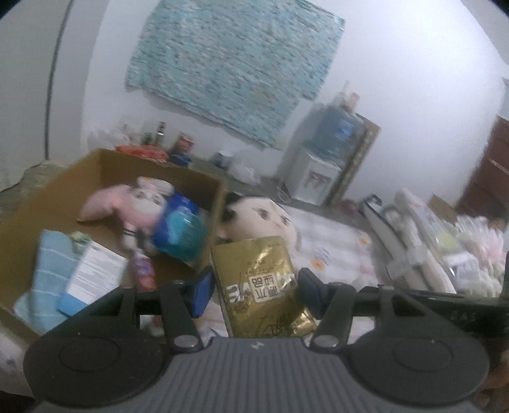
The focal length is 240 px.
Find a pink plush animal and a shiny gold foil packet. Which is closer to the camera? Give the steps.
Pink plush animal: at (124, 203), depth ≈ 35.8 cm
Shiny gold foil packet: at (259, 286), depth ≈ 13.1 cm
Comparison: 13.1 < 35.8
Closer: shiny gold foil packet
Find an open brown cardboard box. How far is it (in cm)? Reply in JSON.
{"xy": [105, 165], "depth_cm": 41.5}
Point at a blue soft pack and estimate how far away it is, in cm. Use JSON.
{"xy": [179, 230], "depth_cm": 35.4}
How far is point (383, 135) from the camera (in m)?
1.579
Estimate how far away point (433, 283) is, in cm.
42.6
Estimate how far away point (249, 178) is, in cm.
162.7
